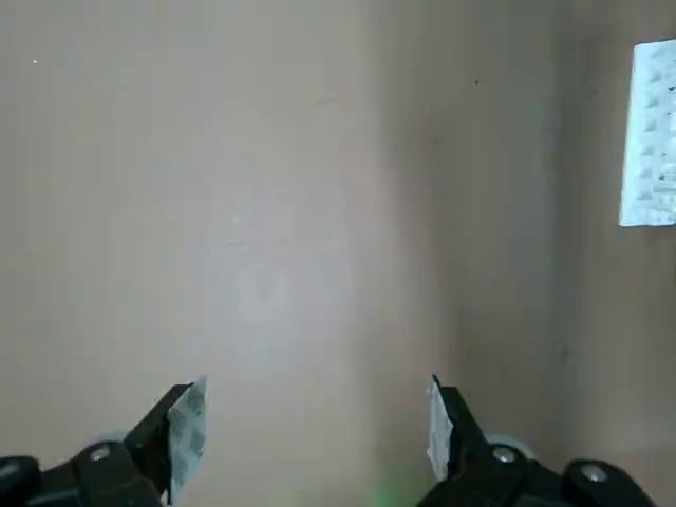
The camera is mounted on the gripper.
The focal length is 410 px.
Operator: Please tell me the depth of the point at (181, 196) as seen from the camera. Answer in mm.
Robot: 536 millimetres
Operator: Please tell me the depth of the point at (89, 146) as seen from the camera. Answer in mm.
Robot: 520 millimetres
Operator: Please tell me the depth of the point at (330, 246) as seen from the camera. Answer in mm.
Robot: 550 millimetres
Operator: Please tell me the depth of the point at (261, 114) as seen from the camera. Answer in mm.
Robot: 510 millimetres
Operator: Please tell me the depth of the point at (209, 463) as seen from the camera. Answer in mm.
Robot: 637 millimetres
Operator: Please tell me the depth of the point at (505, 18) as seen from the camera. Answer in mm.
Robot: 482 millimetres
